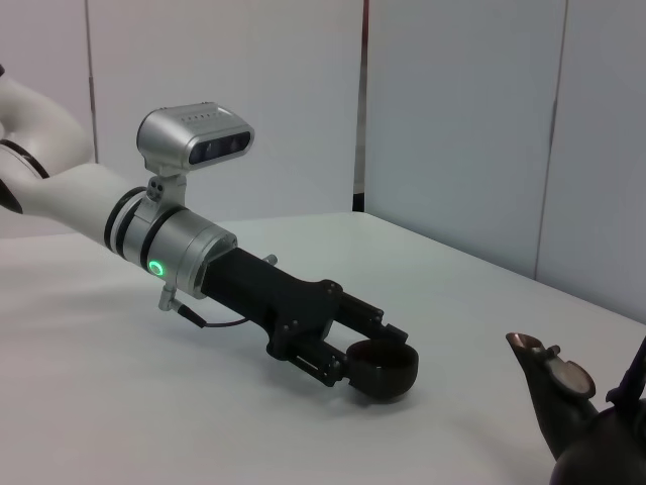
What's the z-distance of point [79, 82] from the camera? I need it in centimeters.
77.4 centimeters
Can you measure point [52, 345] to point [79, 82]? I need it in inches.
16.1 inches
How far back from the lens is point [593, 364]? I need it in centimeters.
50.1 centimeters
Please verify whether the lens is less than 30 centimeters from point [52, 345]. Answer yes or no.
no
